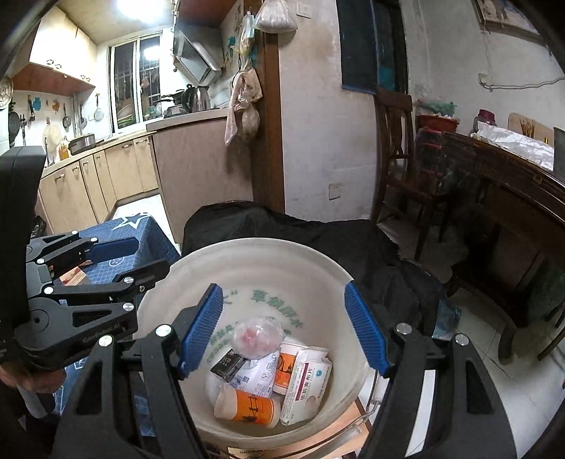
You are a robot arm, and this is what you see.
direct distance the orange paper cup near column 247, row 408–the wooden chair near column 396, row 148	142.5cm
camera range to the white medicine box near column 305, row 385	25.4cm
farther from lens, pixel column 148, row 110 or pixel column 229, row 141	pixel column 148, row 110
